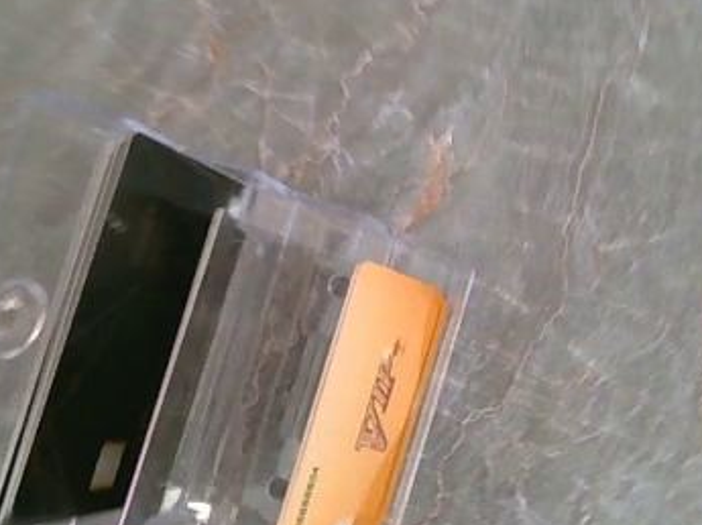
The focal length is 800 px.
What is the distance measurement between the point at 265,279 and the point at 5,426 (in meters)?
0.101

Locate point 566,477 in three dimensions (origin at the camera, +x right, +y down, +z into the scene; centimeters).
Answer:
(6.6, 6.6, 24.3)

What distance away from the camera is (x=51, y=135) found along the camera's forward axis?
277 mm

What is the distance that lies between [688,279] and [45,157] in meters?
0.216

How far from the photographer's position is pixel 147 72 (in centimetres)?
27.5

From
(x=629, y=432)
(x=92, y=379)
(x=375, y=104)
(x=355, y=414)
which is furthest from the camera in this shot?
(x=375, y=104)

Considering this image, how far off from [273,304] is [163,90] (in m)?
0.082

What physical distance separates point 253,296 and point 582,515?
0.407 ft

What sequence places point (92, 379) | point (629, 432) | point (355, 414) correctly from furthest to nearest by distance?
point (629, 432), point (355, 414), point (92, 379)

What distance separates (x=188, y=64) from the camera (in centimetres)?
27.3

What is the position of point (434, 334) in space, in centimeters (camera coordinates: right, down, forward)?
(2.6, 2.2, 24.4)

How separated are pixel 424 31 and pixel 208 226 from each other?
0.360 feet

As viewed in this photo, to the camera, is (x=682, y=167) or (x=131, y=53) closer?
(x=682, y=167)

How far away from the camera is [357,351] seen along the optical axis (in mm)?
216

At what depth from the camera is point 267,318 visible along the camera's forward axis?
0.261 metres

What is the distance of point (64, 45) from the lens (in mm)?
280

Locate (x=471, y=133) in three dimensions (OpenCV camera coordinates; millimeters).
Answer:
(39, -41, 258)

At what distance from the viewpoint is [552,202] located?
252mm

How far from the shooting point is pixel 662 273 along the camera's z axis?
24.6cm

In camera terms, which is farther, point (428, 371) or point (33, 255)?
point (33, 255)

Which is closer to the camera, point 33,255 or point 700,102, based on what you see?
point 700,102

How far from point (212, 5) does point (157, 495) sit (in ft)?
0.537

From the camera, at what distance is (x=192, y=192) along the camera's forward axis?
7.57 inches
